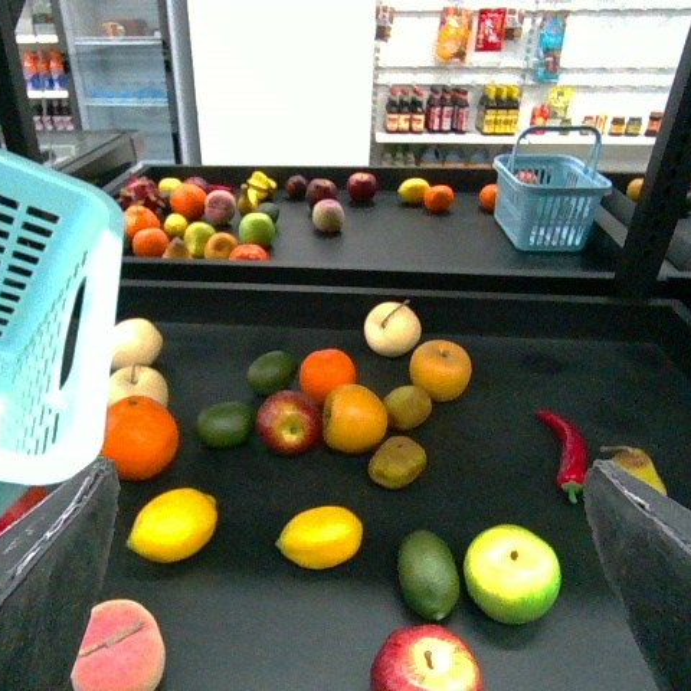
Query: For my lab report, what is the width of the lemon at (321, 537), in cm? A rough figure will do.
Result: 6 cm
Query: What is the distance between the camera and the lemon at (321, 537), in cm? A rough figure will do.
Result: 57 cm
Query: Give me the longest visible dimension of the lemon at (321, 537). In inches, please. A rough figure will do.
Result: 3 in
